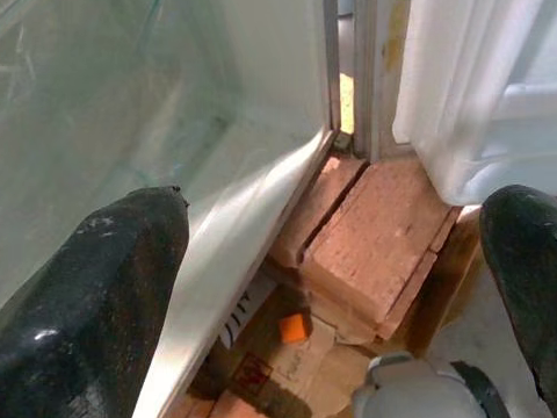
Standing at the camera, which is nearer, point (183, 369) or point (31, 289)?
point (31, 289)

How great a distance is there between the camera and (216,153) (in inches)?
16.97

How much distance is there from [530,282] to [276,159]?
1.147 feet

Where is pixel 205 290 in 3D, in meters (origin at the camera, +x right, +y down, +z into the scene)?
(-0.056, 0.064, 0.382)

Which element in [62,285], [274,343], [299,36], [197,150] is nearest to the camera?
[62,285]

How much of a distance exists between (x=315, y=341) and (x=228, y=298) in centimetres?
27.2

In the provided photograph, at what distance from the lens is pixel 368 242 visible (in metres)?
0.432

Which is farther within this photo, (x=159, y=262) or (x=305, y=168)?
(x=305, y=168)

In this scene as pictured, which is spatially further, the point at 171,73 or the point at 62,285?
the point at 171,73

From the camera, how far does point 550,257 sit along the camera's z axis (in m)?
0.074

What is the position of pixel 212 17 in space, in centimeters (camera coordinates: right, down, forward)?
(-5.1, -15.0, 36.7)

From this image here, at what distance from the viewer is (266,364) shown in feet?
1.989

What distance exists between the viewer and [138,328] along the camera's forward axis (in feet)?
0.256

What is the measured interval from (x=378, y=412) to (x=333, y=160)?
25.2 centimetres

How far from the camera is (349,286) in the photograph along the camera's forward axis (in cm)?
43.2

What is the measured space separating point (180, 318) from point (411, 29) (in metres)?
0.267

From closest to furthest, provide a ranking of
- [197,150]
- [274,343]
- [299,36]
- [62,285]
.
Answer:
[62,285], [299,36], [197,150], [274,343]

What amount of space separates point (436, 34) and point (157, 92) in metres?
0.212

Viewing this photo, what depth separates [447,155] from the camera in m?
0.318

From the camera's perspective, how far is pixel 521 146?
0.295 meters

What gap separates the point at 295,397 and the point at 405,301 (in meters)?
0.237

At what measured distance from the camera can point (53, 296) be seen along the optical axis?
0.208ft

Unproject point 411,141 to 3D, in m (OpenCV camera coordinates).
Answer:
(0.117, -0.060, 0.405)
